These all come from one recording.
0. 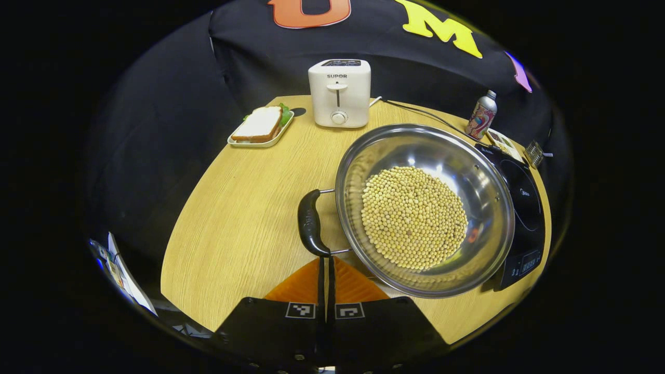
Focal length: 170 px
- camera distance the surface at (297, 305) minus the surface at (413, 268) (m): -0.103
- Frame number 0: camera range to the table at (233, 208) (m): 0.238
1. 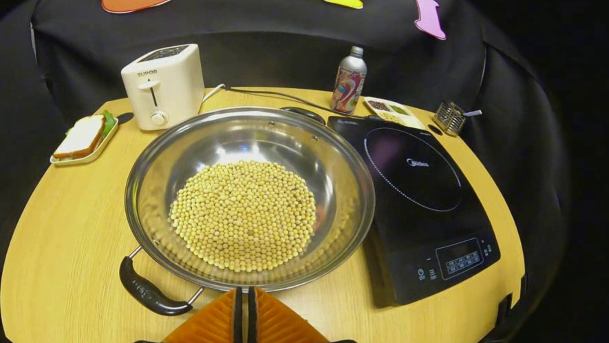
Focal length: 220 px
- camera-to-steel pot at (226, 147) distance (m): 0.274
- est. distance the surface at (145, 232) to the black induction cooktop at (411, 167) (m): 0.340
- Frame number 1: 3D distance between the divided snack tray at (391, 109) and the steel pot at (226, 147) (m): 0.467
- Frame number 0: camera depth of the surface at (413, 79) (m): 0.398
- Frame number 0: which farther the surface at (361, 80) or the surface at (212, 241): surface at (361, 80)
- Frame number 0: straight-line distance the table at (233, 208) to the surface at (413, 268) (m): 0.282
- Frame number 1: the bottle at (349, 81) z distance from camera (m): 0.435
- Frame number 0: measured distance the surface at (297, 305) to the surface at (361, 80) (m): 0.341
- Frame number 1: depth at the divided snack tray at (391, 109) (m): 0.549
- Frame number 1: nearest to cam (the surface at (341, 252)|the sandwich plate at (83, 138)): surface at (341, 252)
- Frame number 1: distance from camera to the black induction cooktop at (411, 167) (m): 0.301
